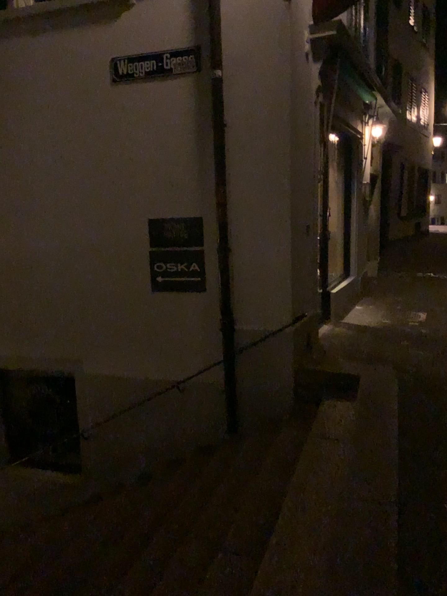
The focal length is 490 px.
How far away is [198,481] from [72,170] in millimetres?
3132

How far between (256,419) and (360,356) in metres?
1.18

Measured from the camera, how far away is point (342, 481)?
2621mm

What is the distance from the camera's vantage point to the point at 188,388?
16.2 feet

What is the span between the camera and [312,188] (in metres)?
4.81

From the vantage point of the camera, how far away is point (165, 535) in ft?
11.0

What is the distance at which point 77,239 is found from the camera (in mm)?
4965

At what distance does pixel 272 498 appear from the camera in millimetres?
3025

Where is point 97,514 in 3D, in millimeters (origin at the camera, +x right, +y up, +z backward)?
(-1131, -2023, -4469)

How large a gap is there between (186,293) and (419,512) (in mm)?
2868

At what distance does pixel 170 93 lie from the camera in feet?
14.4

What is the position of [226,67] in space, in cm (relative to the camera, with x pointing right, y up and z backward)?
(3, 191, -420)

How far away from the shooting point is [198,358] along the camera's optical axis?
4.79m

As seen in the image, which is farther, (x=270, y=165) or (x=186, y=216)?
(x=186, y=216)

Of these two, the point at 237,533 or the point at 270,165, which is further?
the point at 270,165

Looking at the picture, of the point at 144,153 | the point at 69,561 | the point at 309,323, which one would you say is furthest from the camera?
the point at 309,323

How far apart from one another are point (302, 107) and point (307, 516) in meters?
3.50

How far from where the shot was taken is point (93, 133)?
4688mm

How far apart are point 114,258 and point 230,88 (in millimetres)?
1924

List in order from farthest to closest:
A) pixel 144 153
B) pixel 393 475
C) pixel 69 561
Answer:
1. pixel 144 153
2. pixel 69 561
3. pixel 393 475

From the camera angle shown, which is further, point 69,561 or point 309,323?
point 309,323

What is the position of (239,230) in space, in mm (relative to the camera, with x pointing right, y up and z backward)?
(155, 546, -4418)

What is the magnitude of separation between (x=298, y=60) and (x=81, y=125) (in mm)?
2094
